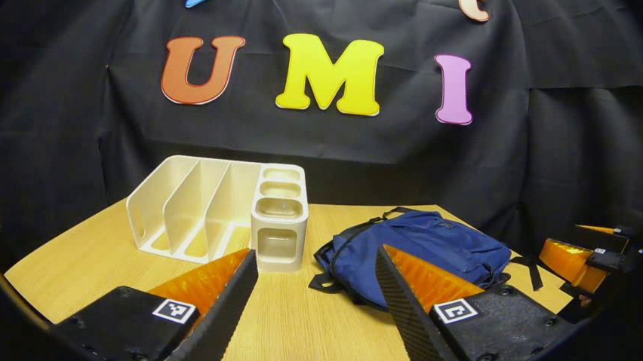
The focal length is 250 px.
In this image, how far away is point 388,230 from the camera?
17.67 inches

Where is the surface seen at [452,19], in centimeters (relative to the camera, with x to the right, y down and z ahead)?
(47.4, -62.6, 56.5)

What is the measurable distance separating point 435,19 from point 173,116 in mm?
948

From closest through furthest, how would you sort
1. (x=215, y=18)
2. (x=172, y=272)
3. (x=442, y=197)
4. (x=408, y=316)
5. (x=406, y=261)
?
(x=408, y=316), (x=406, y=261), (x=172, y=272), (x=215, y=18), (x=442, y=197)

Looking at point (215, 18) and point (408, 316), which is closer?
point (408, 316)

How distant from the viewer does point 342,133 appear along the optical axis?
2.293 ft

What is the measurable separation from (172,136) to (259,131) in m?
0.283

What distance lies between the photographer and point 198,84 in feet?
1.972

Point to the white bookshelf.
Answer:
(203,206)

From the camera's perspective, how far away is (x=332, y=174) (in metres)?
0.720

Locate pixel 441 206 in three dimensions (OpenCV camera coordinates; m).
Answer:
(0.421, 0.113, 0.765)

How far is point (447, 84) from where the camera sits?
637 mm

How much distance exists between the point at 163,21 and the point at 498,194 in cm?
140.6

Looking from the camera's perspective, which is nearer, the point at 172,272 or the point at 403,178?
the point at 172,272

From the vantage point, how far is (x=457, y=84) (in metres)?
0.637

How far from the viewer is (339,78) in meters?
0.645

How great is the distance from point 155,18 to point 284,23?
0.494 m

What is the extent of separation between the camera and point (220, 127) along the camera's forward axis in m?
0.639
